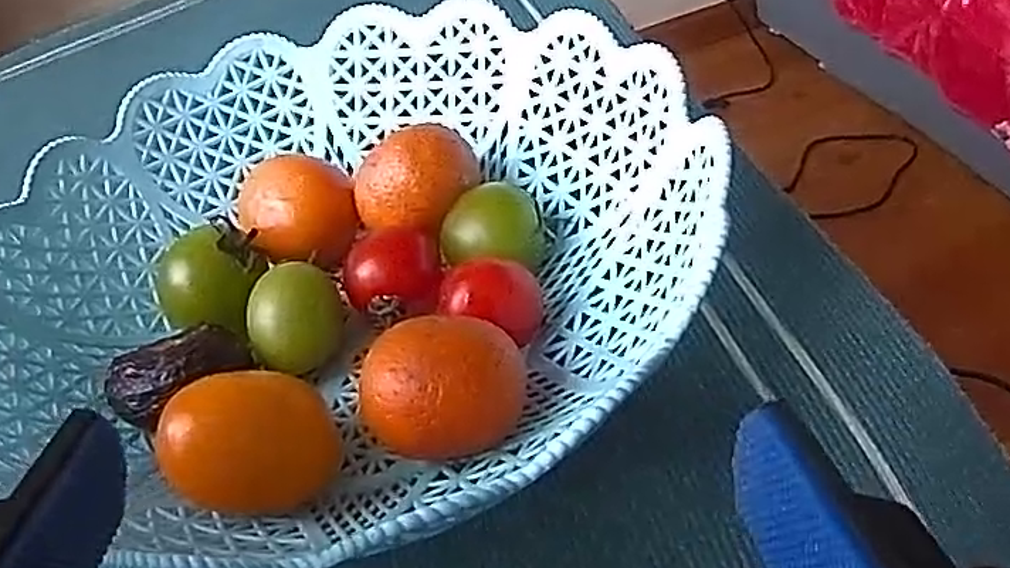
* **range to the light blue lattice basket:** 0.27 metres
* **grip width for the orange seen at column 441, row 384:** 0.04 metres
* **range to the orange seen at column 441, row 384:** 0.19 metres
